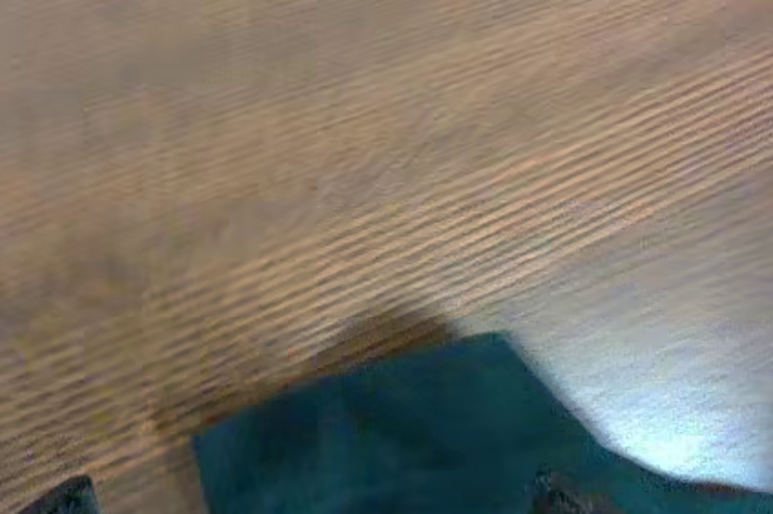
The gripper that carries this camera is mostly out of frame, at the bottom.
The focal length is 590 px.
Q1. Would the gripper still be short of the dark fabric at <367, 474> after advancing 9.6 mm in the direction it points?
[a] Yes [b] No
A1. [a] Yes

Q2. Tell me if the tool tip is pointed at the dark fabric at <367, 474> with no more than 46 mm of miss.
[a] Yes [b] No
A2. [a] Yes

